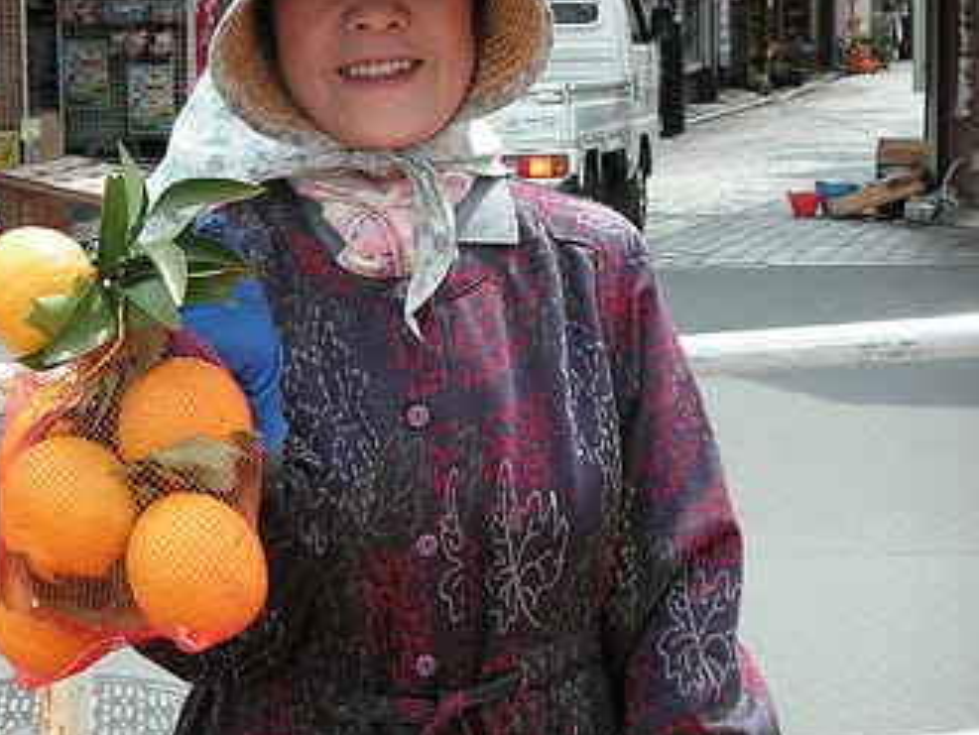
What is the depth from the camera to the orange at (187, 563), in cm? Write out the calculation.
Edge pixels: (193, 491), (193, 653)
Actual span across the view ~ 13.1 cm
Span in pixels = 653 - 491 = 162 px
Focal length ~ 2070 px
Depth = focal length * actual span / span in pixels = 2070 * 13.1 / 162 = 167.4 cm
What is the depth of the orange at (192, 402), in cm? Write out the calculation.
Edge pixels: (118, 415), (252, 415)
Actual span across the view ~ 11.2 cm
Span in pixels = 252 - 118 = 134 px
Depth = focal length * actual span / span in pixels = 2070 * 11.2 / 134 = 173.0 cm
